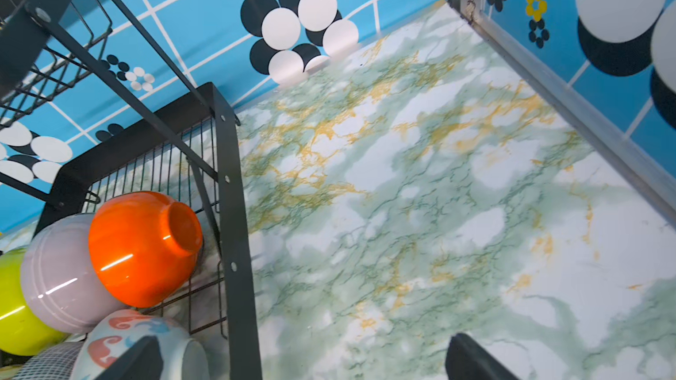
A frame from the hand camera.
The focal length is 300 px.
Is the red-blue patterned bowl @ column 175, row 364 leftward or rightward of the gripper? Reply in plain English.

Left!

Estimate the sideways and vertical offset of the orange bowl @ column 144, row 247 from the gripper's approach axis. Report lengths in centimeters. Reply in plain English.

The in-plane displacement from the gripper axis to the orange bowl @ column 144, row 247 amounts to 13.2 cm left and 7.3 cm down.

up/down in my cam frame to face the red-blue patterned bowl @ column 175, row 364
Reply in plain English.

Down in the wrist-cam view.

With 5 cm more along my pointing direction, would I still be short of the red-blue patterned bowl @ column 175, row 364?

Yes

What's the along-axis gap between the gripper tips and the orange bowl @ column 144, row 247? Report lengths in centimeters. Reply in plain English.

Approximately 14.3 cm.

